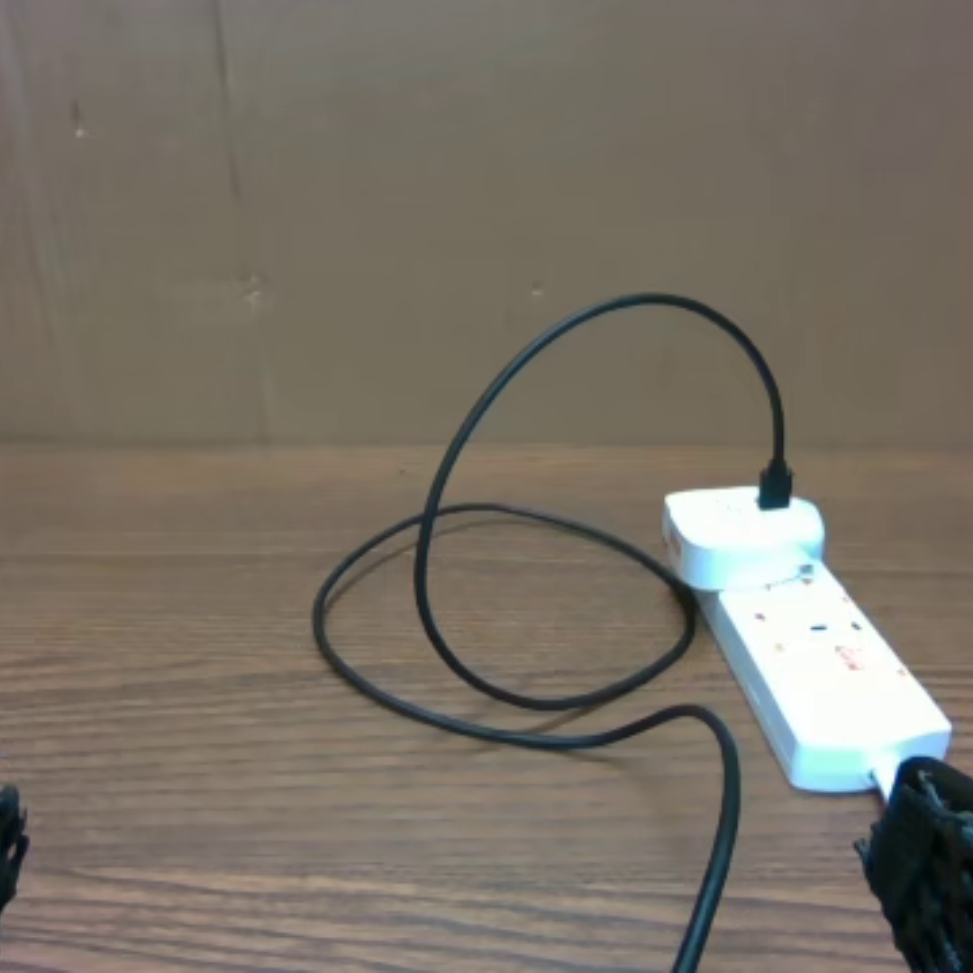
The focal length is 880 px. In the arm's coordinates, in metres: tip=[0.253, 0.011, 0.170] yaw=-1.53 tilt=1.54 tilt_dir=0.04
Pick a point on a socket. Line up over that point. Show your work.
Socket: at (809, 644)
Going straight down, the gripper lands: below the picture
Error right in the picture ≈ 0.144 m
Error up in the picture ≈ 0.233 m
Picture right, in the arm's axes = (cos(yaw), sin(yaw)) = (cos(-1.53), sin(-1.53)) = (0.041, -0.999)
Picture up, in the arm's axes = (-sin(yaw), cos(yaw)) = (0.999, 0.041)
Move = error right · picture right + error up · picture up = 0.144 · (0.041, -0.999) + 0.233 · (0.999, 0.041) = (0.239, -0.134) m
Target = tip + move = (0.253, 0.011) + (0.239, -0.134) = (0.492, -0.123) m
Distance to move = √(0.239² + (-0.134)²) = 0.274 m
Lined up before moving (within 0.02 m)? 0.274 ≥ 0.02, so no
